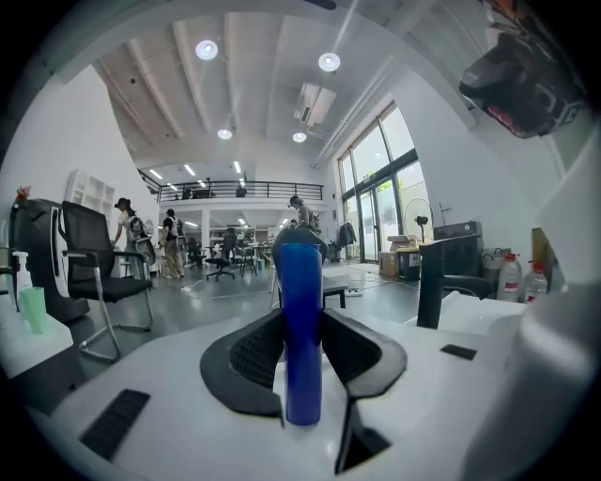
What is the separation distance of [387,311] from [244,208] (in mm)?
5924

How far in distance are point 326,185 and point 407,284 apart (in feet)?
18.153

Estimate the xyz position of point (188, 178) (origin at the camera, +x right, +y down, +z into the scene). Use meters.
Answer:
(-6.503, -3.439, 6.465)

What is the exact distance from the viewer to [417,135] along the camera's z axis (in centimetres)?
208.2

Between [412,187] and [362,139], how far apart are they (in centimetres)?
265.8

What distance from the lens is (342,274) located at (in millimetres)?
3075

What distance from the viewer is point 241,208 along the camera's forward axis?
564.4 centimetres

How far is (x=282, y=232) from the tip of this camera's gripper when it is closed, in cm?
105.2

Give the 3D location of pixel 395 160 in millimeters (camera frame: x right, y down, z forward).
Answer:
(2407, -2036, 2991)

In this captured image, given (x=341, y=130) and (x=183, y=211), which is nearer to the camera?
(x=341, y=130)

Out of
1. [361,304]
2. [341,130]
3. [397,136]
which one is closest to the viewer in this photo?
[361,304]

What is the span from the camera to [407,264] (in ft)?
6.866

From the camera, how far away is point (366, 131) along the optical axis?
3.766m

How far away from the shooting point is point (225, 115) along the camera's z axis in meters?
4.202

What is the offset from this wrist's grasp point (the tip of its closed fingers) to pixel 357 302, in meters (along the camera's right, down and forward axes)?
(0.625, 0.672, 1.386)

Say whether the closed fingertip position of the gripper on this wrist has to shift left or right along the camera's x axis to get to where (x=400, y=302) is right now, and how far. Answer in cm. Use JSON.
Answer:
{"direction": "right", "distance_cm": 109.2}

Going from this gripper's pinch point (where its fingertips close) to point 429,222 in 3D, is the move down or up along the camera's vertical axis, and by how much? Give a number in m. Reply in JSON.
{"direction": "up", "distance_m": 0.388}

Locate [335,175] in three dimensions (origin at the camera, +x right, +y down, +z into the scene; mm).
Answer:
(1401, -2684, 5574)

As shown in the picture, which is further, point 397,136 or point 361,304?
point 397,136

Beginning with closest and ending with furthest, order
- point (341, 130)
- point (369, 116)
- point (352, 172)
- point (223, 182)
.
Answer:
point (369, 116) < point (341, 130) < point (352, 172) < point (223, 182)

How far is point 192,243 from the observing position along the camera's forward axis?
4.448 meters

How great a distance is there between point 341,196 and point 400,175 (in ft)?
8.978

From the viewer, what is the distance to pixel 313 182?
662.0 centimetres

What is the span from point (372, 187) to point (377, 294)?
351.9 centimetres

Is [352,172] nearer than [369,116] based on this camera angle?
No

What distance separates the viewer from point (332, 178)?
5.742 meters

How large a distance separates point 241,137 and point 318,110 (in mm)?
3934
